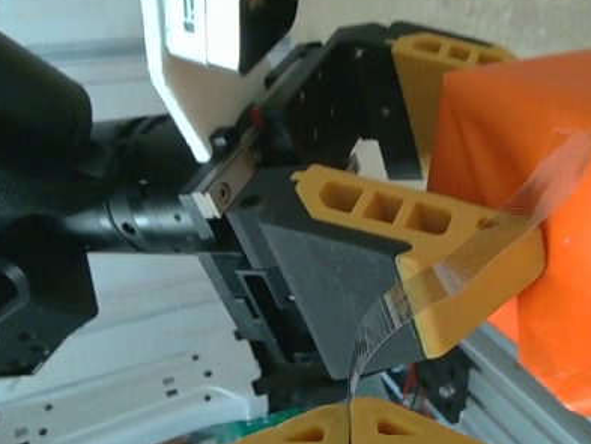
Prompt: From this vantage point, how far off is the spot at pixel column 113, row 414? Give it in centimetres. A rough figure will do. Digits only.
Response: 45

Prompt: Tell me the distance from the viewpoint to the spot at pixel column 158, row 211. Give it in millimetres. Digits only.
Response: 210

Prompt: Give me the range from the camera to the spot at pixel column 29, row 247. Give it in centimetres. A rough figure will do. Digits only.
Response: 24

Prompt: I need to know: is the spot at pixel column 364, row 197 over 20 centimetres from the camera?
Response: No.

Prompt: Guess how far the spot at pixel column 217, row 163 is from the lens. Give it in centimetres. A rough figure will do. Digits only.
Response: 18

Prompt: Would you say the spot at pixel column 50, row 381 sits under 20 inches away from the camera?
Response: No.

